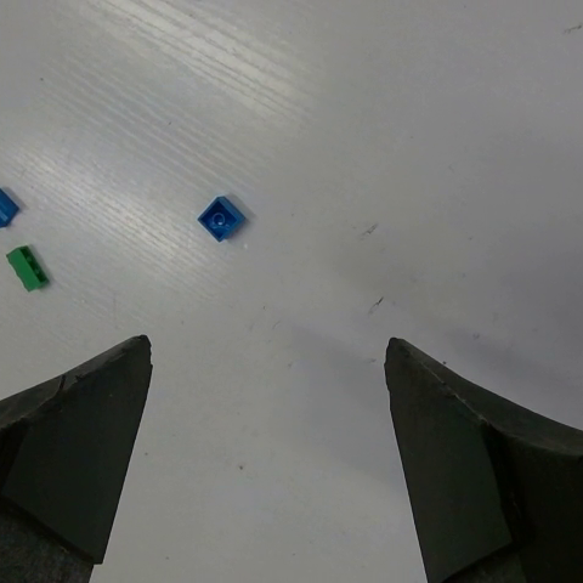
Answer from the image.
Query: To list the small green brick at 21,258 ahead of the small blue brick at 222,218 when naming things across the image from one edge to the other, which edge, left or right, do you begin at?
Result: Left
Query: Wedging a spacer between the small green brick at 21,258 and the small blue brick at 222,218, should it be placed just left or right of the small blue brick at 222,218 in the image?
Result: Left
